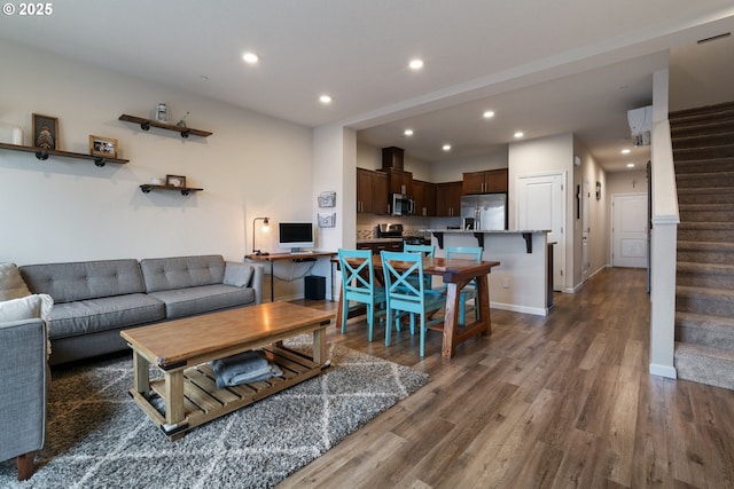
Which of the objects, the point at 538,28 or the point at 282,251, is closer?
the point at 538,28

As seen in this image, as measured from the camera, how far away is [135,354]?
2148mm

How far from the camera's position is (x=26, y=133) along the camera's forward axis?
120 inches

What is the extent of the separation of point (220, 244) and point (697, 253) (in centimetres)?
527

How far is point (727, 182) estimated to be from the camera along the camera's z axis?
13.0 ft

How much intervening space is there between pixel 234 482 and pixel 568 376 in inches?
92.8

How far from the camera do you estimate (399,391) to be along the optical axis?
232 cm

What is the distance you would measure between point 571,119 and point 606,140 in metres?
1.74

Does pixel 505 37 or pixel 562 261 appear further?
pixel 562 261

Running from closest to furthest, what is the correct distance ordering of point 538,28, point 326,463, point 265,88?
point 326,463 → point 538,28 → point 265,88

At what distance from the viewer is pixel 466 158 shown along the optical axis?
7852mm

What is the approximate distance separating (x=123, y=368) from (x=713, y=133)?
708cm

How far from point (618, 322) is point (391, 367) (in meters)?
3.02

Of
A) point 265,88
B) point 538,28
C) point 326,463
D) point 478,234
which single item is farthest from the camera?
point 478,234

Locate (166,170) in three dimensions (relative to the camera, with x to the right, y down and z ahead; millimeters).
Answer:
(-2286, -851, 3943)

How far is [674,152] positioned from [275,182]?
212 inches

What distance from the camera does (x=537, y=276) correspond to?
4.42m

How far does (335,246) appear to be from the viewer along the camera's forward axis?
5.27m

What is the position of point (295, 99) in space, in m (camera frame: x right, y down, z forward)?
(-0.89, -1.80, 4.27)

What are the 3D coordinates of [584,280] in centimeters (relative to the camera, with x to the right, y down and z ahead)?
(428, 70, 680)

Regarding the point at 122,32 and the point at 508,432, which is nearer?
the point at 508,432

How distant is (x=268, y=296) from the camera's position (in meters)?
4.98

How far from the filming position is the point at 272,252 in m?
5.02
